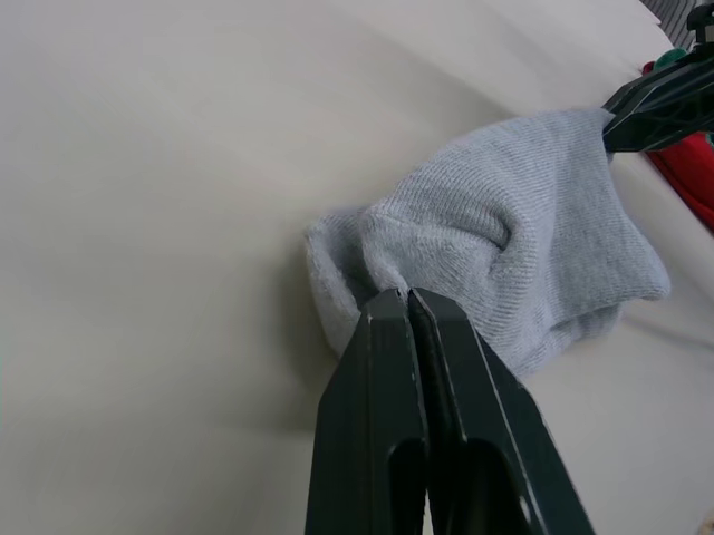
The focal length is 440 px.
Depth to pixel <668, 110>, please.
0.187 m

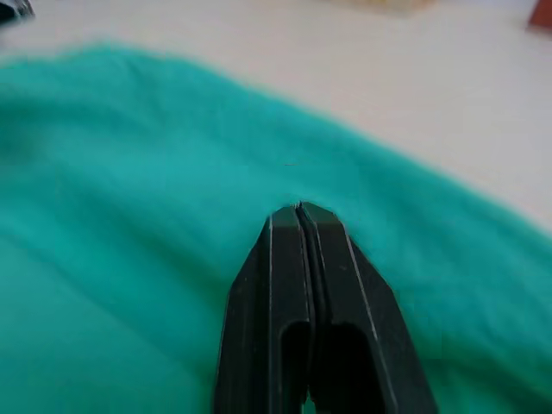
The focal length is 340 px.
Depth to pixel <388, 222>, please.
0.099 m

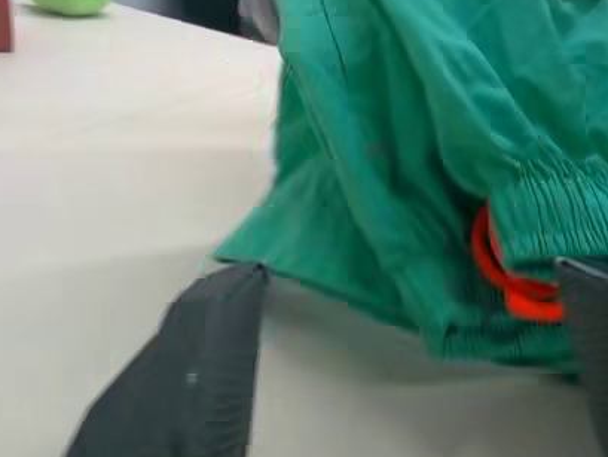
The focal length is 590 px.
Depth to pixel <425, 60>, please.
0.183 m

